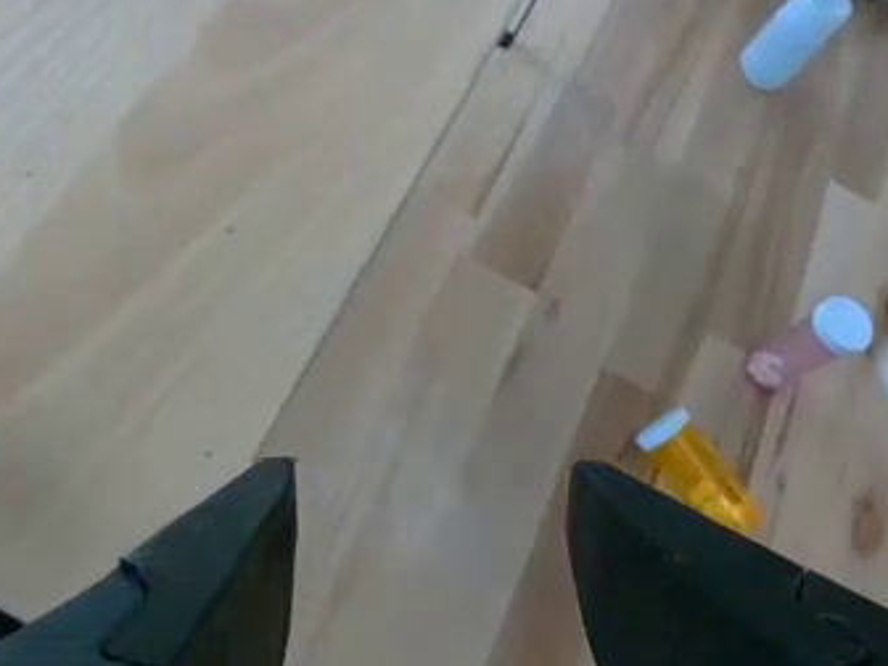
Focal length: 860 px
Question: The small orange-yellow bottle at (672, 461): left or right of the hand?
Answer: Right

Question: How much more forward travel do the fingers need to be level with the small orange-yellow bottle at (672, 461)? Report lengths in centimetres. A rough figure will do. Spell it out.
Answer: Twenty-six centimetres

